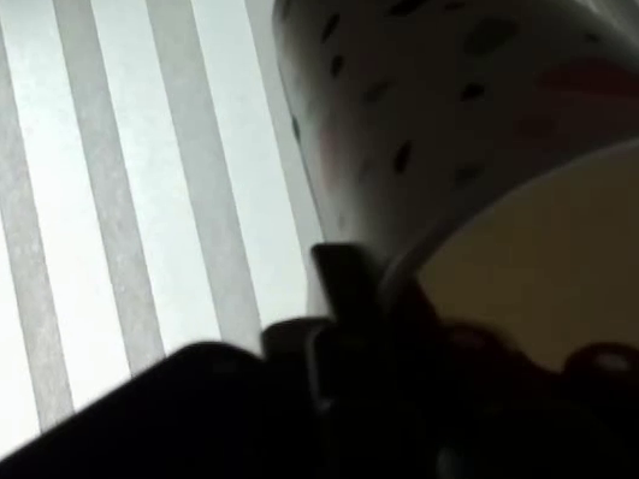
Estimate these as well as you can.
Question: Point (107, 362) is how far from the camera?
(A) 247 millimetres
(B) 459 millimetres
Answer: B

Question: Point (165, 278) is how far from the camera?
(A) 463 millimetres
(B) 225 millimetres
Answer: A

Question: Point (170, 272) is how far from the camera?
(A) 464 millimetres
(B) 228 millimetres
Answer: A

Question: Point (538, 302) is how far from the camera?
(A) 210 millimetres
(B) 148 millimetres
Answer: A

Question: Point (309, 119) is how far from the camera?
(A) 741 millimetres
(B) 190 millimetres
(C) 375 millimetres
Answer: B

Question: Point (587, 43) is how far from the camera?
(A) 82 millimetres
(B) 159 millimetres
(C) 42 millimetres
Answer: B

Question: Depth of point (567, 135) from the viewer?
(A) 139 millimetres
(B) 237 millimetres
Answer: A

